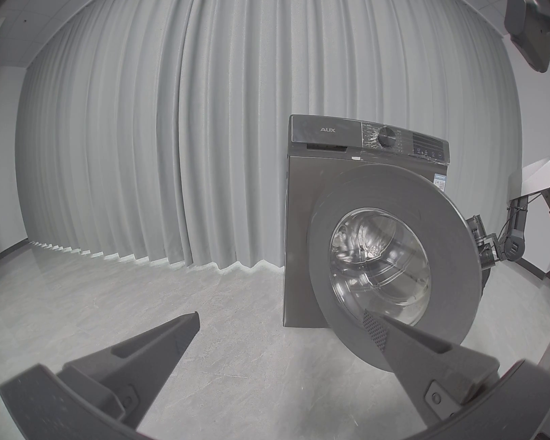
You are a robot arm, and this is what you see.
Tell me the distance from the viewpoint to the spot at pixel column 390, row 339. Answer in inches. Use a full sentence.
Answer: The spot at pixel column 390, row 339 has a depth from the camera of 2.6 inches.
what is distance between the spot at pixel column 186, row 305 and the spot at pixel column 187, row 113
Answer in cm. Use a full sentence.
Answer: The distance separating the spot at pixel column 186, row 305 and the spot at pixel column 187, row 113 is roughly 109.7 centimetres.
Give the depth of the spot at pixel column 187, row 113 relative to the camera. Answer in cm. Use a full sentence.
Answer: Along the camera's viewing axis, the spot at pixel column 187, row 113 is 89.7 centimetres out.
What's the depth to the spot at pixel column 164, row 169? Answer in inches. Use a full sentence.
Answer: Measured from the camera, the spot at pixel column 164, row 169 is 39.2 inches away.
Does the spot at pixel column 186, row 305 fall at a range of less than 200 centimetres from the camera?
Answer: Yes
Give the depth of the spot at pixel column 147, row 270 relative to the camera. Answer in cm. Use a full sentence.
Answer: Along the camera's viewing axis, the spot at pixel column 147, row 270 is 110.4 centimetres out.
